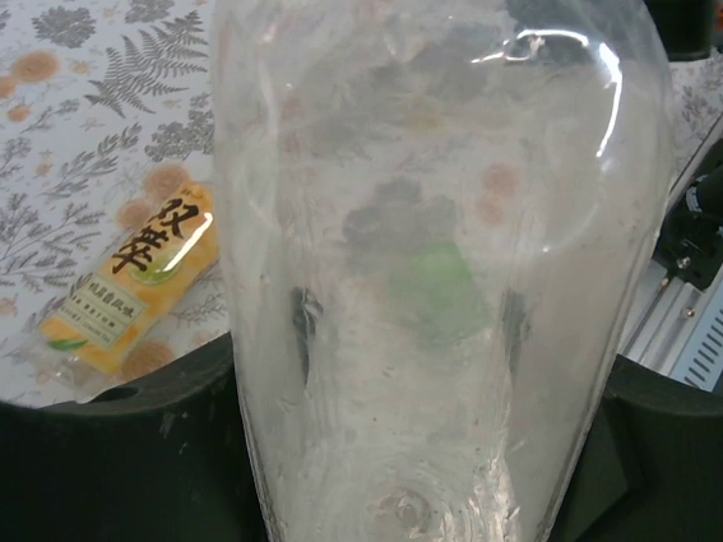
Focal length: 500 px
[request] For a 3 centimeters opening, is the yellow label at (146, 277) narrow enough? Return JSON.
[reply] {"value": false}
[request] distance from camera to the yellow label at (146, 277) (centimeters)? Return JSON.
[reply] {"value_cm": 37.3}
